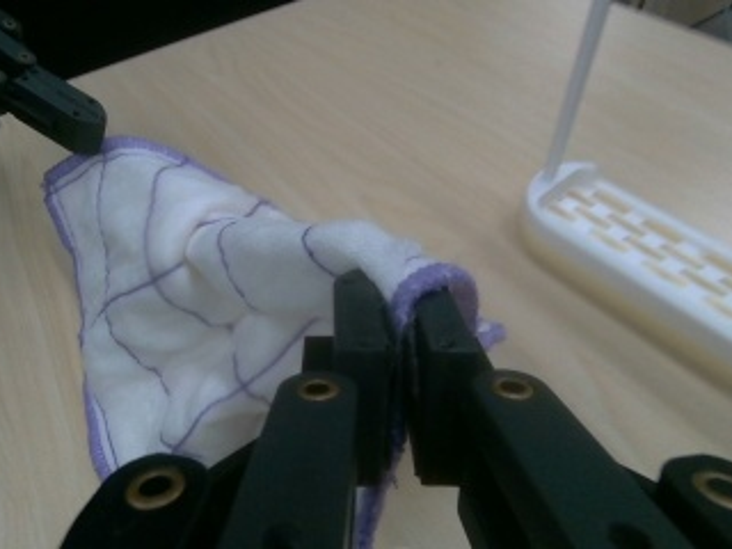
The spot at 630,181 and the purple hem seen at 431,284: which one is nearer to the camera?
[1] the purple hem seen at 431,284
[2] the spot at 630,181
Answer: [1]
